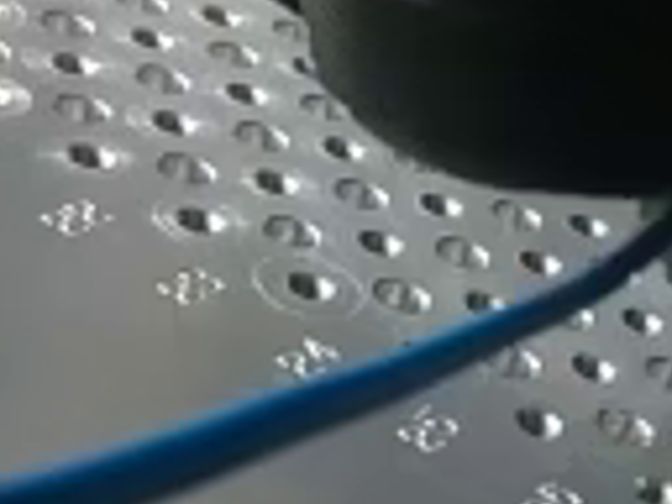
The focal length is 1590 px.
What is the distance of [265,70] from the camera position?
295 millimetres

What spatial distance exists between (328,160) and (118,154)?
36mm

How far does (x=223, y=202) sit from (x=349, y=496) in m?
0.066

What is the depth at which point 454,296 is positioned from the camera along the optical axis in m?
0.249

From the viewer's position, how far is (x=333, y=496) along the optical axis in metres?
0.203

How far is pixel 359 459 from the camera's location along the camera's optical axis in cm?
21.0

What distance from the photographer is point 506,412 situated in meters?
0.228

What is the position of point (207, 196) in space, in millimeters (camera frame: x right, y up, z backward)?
(-19, 8, -254)

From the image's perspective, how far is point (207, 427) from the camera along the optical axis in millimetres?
201

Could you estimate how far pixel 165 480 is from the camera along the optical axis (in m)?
0.194

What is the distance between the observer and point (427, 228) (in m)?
0.264

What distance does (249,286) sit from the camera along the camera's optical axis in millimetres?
237

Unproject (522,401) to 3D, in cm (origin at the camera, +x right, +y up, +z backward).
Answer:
(2.7, -2.2, -23.0)

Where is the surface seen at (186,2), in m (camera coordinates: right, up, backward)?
(-0.027, 0.046, -0.309)
